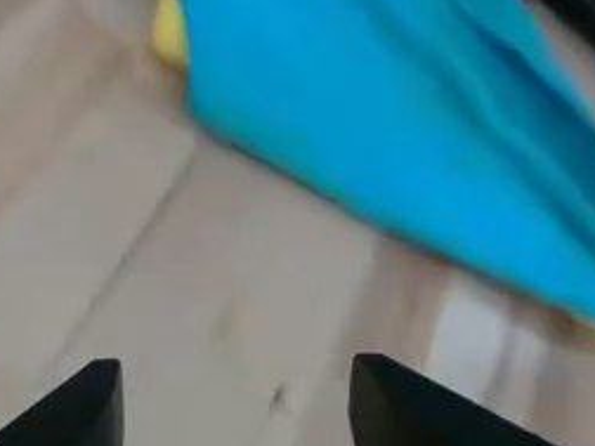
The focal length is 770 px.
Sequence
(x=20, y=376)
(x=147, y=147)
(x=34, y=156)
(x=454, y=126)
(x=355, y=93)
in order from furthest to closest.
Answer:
(x=454, y=126)
(x=355, y=93)
(x=147, y=147)
(x=34, y=156)
(x=20, y=376)

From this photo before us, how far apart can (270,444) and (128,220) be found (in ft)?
0.318

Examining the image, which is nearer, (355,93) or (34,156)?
(34,156)

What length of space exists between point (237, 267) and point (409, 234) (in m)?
0.096

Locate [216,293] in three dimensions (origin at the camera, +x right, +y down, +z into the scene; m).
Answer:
(-0.031, 0.027, 0.290)

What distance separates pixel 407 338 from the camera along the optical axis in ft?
1.119

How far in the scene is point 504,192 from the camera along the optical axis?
405 millimetres

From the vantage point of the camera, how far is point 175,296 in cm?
27.8

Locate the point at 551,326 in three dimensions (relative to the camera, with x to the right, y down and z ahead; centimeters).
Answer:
(12.4, 5.2, 40.6)

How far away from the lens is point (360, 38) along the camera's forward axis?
39.0 cm

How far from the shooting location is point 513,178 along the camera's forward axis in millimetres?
419

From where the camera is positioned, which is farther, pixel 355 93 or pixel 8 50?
pixel 355 93

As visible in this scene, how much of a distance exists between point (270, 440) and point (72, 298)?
0.288ft

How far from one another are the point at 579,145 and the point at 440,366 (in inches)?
6.90

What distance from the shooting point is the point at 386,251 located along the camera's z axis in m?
0.359

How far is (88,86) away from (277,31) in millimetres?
90

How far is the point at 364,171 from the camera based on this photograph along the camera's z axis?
0.350 m

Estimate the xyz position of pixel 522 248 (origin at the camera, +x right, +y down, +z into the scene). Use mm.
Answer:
(107, 13, 394)

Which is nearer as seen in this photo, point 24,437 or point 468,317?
point 24,437

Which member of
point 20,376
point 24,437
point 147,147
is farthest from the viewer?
point 147,147

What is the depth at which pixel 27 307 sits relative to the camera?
240 millimetres

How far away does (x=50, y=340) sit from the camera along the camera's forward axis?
240 mm

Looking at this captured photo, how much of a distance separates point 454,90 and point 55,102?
22.2 cm
